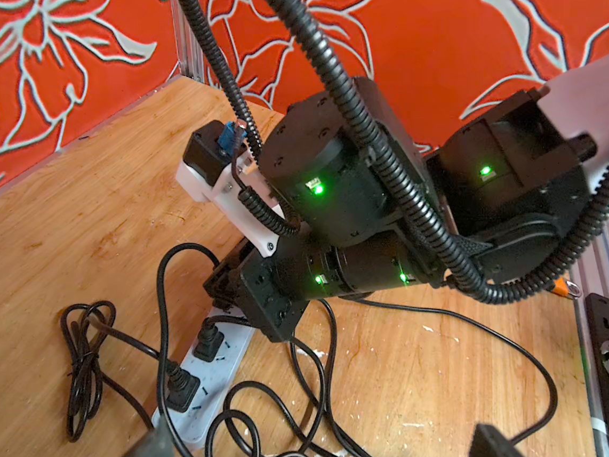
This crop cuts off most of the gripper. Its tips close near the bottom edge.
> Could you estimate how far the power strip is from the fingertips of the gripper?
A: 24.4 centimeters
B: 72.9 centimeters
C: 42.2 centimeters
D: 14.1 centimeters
A
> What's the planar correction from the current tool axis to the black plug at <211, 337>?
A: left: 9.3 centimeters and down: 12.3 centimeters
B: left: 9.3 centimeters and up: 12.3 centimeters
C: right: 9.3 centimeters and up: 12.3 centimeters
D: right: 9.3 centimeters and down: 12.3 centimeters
A
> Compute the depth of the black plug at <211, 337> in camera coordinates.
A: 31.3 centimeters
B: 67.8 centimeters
A
